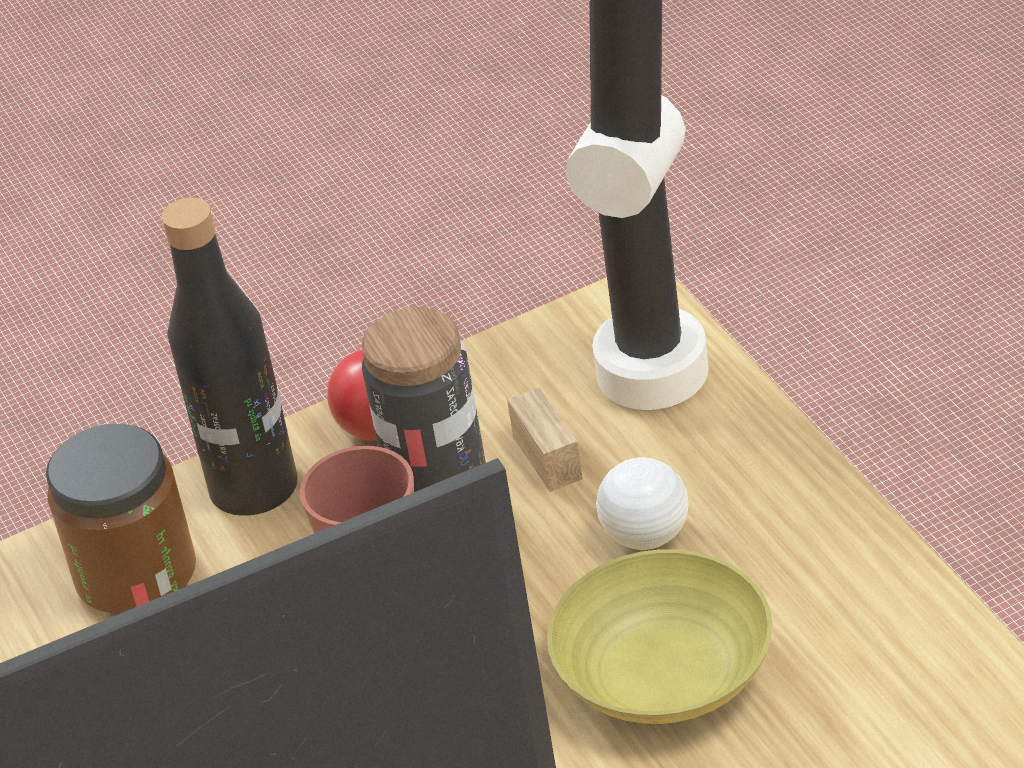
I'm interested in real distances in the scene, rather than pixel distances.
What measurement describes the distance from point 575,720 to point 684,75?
158.9cm

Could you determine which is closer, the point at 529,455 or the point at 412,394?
the point at 412,394

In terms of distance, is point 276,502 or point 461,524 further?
point 276,502

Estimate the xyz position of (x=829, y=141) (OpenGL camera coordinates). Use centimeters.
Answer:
(33.5, 25.6, -316.4)

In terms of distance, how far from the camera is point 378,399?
1844 mm

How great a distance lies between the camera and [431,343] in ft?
6.019

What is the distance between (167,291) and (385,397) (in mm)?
1308

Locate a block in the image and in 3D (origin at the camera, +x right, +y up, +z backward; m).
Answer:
(545, 439), at (0.022, -0.036, -1.932)

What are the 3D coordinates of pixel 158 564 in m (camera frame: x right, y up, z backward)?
(-0.222, -0.114, -1.883)

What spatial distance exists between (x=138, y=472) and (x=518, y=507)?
25.1 cm

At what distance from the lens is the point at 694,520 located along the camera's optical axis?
1909 millimetres

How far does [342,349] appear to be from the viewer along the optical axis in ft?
9.871

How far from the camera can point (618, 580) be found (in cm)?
184.1

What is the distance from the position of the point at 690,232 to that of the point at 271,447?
47.62 inches

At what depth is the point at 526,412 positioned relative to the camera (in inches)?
76.91

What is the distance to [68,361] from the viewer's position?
9.996ft

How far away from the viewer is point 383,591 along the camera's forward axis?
1.297 m

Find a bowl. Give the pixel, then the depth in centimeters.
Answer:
(660, 635), 183.3 centimeters

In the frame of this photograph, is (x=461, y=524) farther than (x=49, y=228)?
No
